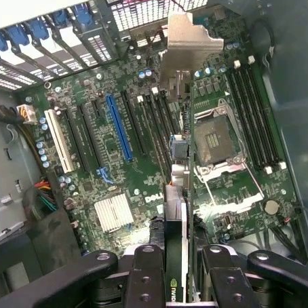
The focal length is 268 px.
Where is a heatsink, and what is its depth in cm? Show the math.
Position in the image: (114, 212)
Edge pixels: (109, 198), (119, 228)
Span in pixels = √((119 − 109)² + (228 − 198)²) = 32 px
True span ≈ 4.3 cm
Depth = focal length × true span / span in pixels = 268 × 4.3 / 32 = 36.0 cm
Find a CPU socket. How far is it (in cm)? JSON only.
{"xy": [215, 138], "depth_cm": 36.6}
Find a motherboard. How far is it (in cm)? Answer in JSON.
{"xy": [94, 179], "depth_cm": 36.4}
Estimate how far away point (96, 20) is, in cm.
25.1
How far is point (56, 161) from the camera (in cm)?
36.2
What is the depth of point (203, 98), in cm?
36.4
